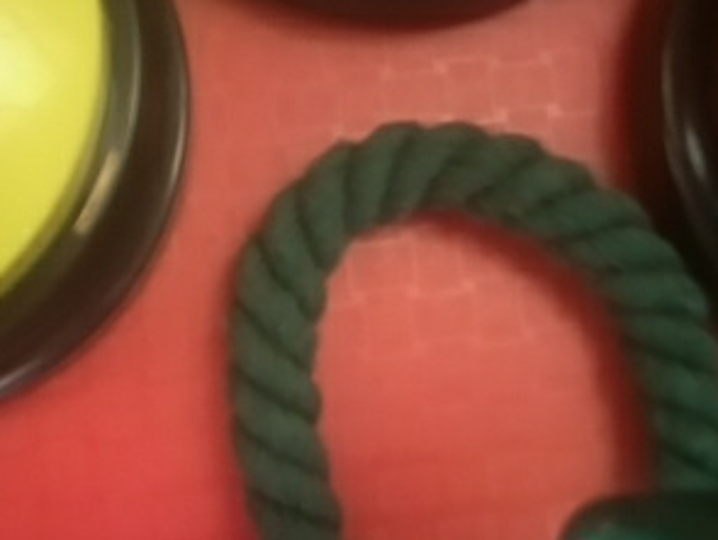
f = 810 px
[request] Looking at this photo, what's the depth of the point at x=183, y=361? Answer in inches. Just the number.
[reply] 4.5
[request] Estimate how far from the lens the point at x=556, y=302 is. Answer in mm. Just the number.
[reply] 124
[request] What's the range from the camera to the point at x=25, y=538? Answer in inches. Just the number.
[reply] 4.2
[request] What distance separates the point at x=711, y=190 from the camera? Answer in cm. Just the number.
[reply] 11.4
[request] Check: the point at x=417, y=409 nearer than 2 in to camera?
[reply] Nope
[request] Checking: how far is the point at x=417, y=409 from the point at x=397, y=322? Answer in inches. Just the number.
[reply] 0.5
